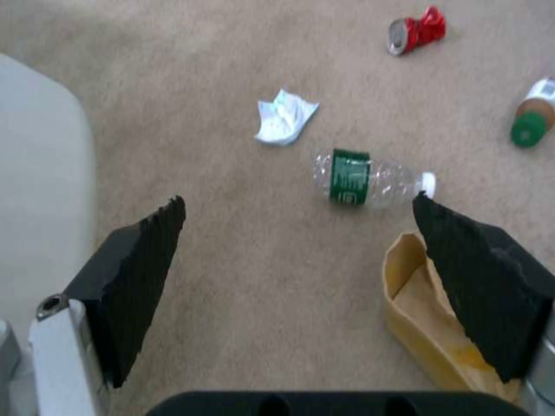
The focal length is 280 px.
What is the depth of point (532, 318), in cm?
6.9
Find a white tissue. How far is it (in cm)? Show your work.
Location: (284, 117)
Opposite edges: (258, 110), (303, 127)
Size in the image = √((303 - 258)² + (127 - 110)²) = 48 px
Actual size ≈ 9.8 cm
Depth = focal length · actual size / size in the image = 280 · 9.8 / 48 = 57.2 cm
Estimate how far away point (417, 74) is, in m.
0.591
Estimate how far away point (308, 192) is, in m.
0.469
